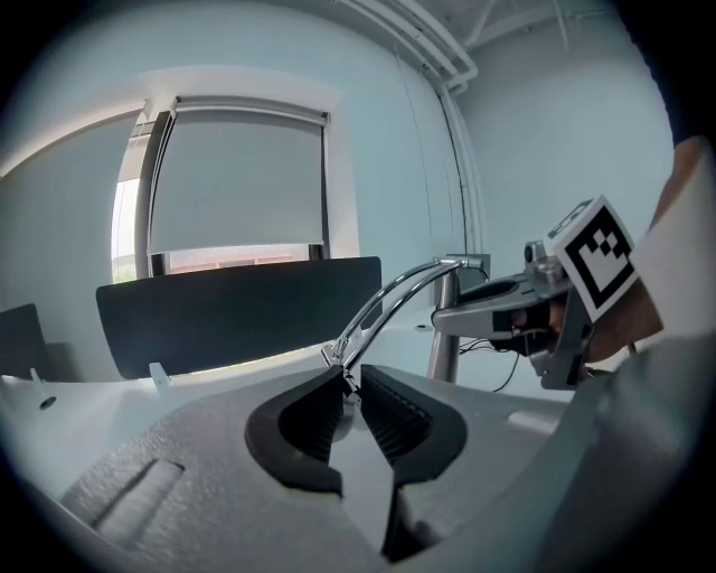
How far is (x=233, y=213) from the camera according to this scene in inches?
20.47

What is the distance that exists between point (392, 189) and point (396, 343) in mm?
638

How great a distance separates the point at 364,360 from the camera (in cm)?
40.7

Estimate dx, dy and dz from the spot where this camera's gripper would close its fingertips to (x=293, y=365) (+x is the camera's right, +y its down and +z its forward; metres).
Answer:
(-0.170, 0.153, 0.284)

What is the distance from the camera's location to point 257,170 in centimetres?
54.6

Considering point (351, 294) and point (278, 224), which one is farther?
point (278, 224)

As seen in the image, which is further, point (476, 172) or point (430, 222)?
point (476, 172)

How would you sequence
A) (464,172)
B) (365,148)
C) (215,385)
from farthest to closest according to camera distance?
(464,172)
(365,148)
(215,385)

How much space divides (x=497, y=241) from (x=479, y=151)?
86.6cm

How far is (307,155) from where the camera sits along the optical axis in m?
0.654

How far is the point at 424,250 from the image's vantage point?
0.855m

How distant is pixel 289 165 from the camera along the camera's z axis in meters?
0.615

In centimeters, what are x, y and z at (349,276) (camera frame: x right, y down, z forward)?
(-2.1, -2.3, 49.5)

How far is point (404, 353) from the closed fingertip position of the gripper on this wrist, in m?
0.359

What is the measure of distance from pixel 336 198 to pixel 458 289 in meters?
0.671

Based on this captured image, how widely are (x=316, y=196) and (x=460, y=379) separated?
0.833 m

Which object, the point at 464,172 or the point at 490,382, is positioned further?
the point at 464,172

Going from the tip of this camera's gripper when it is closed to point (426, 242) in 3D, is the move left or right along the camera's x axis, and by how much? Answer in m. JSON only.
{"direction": "right", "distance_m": 0.372}

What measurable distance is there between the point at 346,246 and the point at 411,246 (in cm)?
33.0

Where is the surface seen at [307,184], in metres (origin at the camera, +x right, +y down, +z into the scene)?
(-0.223, -0.453, 0.676)

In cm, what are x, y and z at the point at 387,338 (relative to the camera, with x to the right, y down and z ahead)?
(9.8, 17.1, 51.8)

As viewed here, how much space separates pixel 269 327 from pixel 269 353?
7.0cm

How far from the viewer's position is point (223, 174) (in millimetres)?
472

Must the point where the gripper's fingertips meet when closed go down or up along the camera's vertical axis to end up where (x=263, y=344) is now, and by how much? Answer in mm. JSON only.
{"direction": "down", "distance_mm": 96}

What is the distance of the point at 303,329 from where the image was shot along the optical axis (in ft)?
1.425

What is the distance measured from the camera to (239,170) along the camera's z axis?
0.507 metres

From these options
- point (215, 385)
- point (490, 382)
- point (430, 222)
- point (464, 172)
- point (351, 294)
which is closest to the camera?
point (490, 382)
